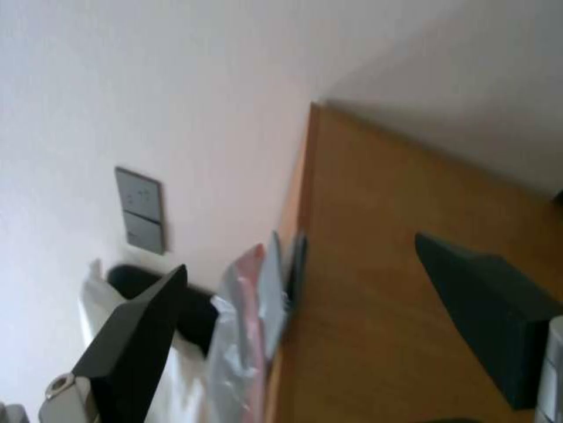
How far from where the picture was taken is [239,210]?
54.5 cm

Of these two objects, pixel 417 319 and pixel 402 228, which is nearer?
pixel 417 319

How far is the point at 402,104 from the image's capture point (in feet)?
1.239

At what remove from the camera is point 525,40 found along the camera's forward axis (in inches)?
12.38

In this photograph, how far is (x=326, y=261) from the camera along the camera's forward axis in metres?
0.259

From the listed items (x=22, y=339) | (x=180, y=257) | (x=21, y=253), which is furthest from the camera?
(x=22, y=339)

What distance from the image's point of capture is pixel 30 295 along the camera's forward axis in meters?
0.924

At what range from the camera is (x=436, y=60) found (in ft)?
1.117

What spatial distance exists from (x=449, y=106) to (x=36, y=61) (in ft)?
2.003

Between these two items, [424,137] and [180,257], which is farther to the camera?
[180,257]

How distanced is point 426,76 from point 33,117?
644 millimetres

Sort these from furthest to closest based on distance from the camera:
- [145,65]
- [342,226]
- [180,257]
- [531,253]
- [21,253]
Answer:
[21,253] > [180,257] > [145,65] > [531,253] > [342,226]

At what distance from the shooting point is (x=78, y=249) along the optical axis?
0.725 meters

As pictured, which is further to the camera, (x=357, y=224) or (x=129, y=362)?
(x=357, y=224)

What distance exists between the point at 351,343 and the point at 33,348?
1537 mm

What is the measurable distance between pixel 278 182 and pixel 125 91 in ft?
0.872

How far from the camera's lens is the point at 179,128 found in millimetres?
465

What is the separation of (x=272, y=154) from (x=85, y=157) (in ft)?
1.210

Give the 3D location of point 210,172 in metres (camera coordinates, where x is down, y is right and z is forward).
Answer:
(-0.053, -0.129, 0.505)

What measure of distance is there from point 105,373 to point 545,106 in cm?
47.9

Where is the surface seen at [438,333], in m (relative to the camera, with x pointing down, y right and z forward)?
(0.080, 0.138, 0.250)

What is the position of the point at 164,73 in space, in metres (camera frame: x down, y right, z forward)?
(-0.153, -0.173, 0.414)

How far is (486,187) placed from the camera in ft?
1.282
